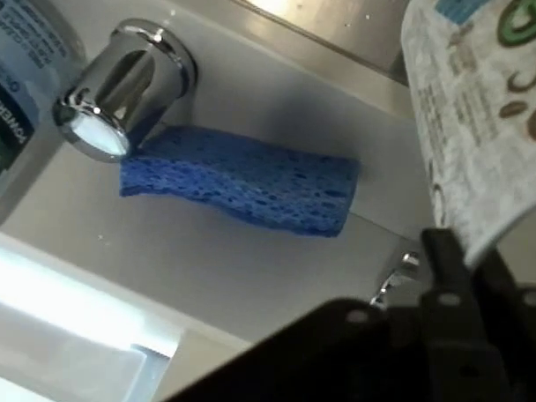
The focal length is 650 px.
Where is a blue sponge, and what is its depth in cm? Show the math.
Pixel: (281, 188)
Edge pixels: (132, 155), (350, 202)
Apparent size = √((350 − 132)² + (202 − 155)²) = 223 px
True size ≈ 10.8 cm
Depth = focal length × true size ÷ apparent size = 650 × 10.8 ÷ 223 = 31.5 cm
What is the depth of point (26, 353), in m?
0.388
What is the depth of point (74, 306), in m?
0.387
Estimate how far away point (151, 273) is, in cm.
34.6
